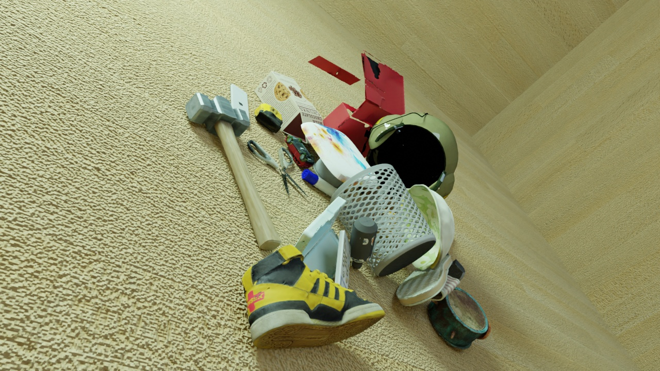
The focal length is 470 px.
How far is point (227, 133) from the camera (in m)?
0.800
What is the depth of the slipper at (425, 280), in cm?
100.6
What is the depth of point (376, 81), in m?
1.160
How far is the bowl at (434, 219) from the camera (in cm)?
104.7
